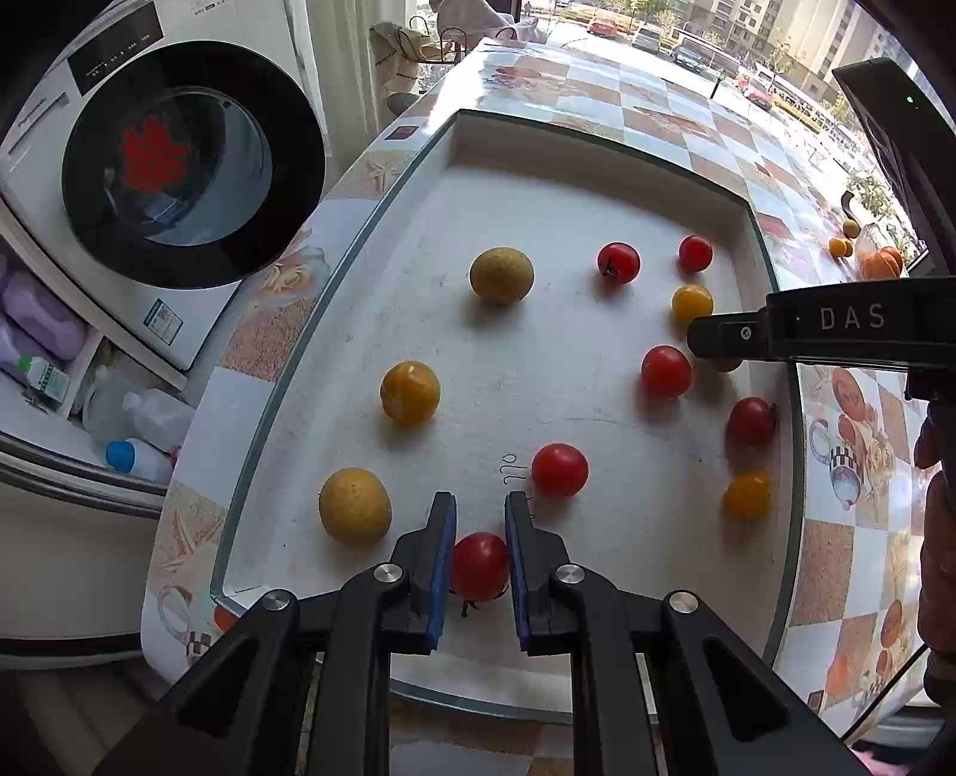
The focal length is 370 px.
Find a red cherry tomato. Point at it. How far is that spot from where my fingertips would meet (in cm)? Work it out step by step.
Where the fingertips would meet: at (481, 504), depth ≈ 13.1 cm
Red cherry tomato: at (559, 467), depth ≈ 12.3 cm
Ahead = object depth − fingertip depth = 12.3 − 13.1 = -0.8 cm
Right of the fingertips ≈ 2.7 cm
Down from the fingertips ≈ -1.4 cm
Straight-line distance = √(ahead² + right² + down²) = √((-0.8)² + 2.7² + (-1.4)²) = 3.1 cm
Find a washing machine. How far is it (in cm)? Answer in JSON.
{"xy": [227, 174], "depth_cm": 50.6}
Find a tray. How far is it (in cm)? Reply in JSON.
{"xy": [542, 370], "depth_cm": 15.4}
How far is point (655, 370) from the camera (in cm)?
14.0
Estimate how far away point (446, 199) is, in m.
0.192
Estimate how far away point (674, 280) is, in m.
0.179
